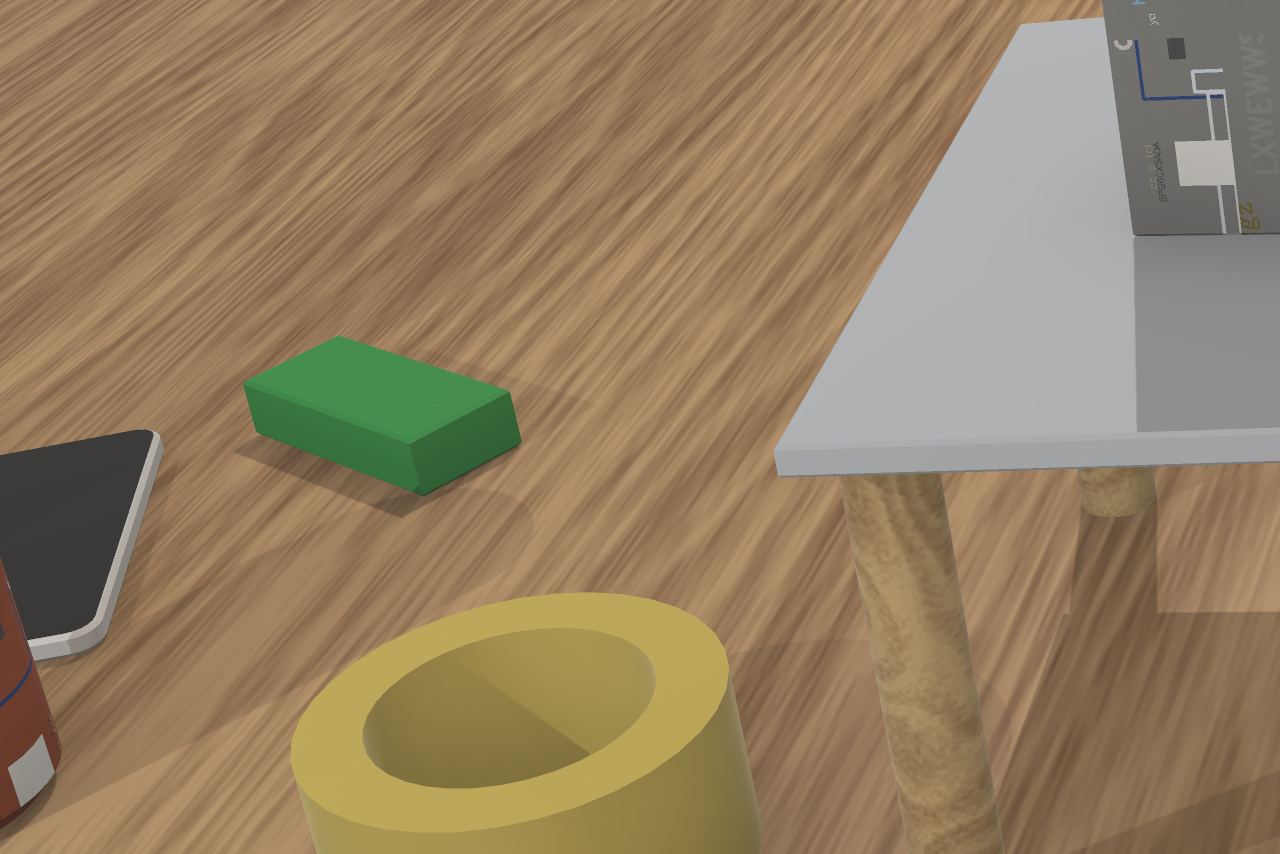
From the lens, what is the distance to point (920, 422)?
61.5 centimetres

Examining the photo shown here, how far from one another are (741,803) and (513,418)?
0.285 metres

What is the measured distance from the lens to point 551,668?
2.536ft

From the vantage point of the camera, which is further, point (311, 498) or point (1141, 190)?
point (311, 498)

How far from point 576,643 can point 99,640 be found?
0.215 metres

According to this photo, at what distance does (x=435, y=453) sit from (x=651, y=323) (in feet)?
0.430

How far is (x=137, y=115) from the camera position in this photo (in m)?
1.433

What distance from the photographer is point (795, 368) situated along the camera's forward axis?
100.5 centimetres

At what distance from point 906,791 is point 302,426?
0.396 metres

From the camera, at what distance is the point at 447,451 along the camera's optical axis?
97.1 centimetres

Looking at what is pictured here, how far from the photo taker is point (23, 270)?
1.257 metres

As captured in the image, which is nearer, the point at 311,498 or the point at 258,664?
the point at 258,664

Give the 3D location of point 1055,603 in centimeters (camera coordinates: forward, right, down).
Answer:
(82.4, 11.8, 5.0)

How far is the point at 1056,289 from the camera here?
664 millimetres

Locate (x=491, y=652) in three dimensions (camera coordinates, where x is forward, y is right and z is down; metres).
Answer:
(0.771, -0.039, 0.060)

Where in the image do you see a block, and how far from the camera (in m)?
(383, 414), 0.983 m

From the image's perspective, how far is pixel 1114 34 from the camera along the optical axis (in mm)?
661

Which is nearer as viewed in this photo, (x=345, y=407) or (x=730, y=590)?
(x=730, y=590)
